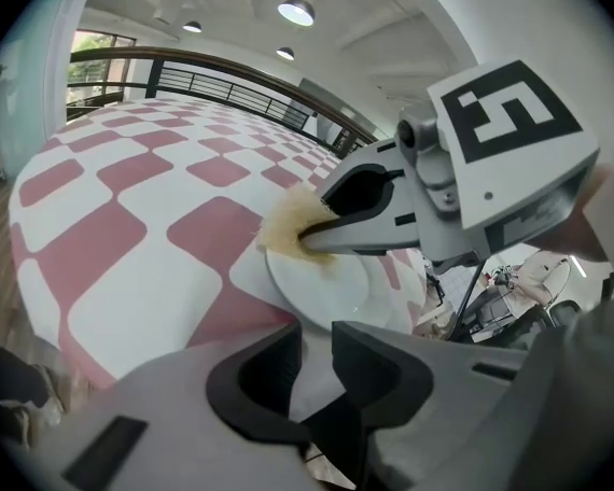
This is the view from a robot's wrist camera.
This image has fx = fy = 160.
(1) Is it pixel (400, 202) or pixel (379, 260) that's closer to the camera?
Solution: pixel (400, 202)
(2) Between pixel (379, 260) and pixel (176, 303), what's the distance? Use cm. Just the number.
Solution: 25.3
(3) Tell me the distance from the viewpoint to pixel (374, 141). Use cm. Just the number.
Solution: 102.0
(4) In three-dimensional space, how far apart are pixel (379, 113) and pixel (310, 313)? Use cm. Just the number.
Solution: 740.3
(5) Of the two, pixel (379, 113) and pixel (310, 313), which one is farther back?
Solution: pixel (379, 113)
